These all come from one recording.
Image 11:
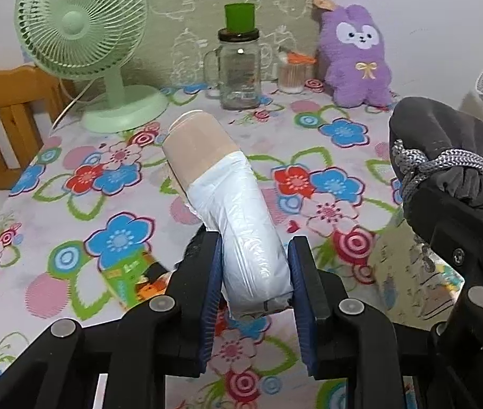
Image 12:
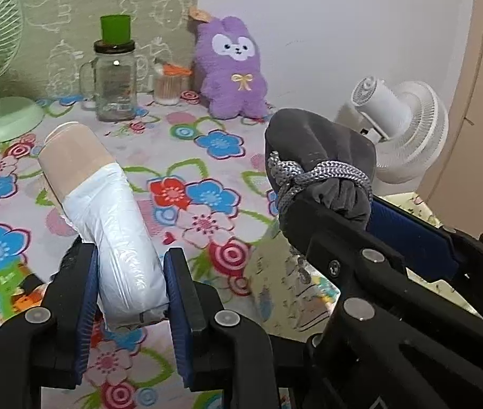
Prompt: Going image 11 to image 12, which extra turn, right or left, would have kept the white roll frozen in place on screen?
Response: left

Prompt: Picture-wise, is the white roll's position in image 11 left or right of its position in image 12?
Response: right

